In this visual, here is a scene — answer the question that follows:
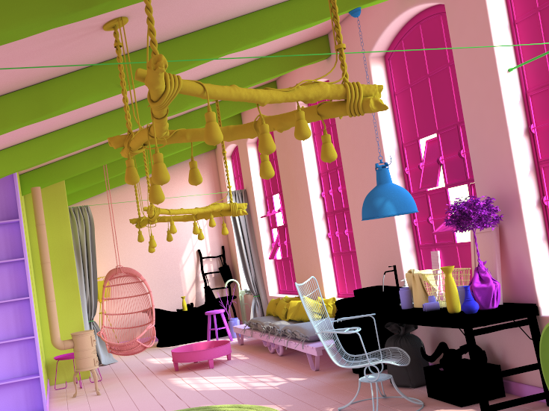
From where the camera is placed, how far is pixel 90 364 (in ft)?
27.8

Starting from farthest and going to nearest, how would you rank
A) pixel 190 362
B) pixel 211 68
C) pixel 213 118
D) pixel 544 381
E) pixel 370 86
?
pixel 190 362, pixel 211 68, pixel 544 381, pixel 370 86, pixel 213 118

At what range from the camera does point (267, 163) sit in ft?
14.5

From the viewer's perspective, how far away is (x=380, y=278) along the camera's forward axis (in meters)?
7.92

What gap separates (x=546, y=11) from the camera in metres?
5.31

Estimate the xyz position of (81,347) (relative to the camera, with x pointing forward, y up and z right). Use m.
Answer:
(8.47, -1.85, -2.52)

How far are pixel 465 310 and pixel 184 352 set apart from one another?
4.97m

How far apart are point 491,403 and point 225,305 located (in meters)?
7.58

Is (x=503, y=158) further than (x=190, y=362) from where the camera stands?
No

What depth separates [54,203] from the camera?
1000cm

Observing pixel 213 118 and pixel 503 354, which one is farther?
pixel 503 354

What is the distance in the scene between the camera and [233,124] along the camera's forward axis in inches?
480

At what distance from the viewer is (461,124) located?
6.45 metres

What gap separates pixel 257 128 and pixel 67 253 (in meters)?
6.45

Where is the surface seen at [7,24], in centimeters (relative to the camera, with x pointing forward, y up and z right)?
(332, 93, -136)

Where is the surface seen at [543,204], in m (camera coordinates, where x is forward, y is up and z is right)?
(5.53, 0.00, 2.18)

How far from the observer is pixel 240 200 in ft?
40.7

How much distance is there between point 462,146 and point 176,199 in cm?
840

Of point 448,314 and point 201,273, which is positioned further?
point 201,273

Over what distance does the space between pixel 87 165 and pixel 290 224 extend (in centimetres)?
329

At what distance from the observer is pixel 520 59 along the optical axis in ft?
18.4

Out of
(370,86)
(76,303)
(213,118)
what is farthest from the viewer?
(76,303)

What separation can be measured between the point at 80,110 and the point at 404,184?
143 inches
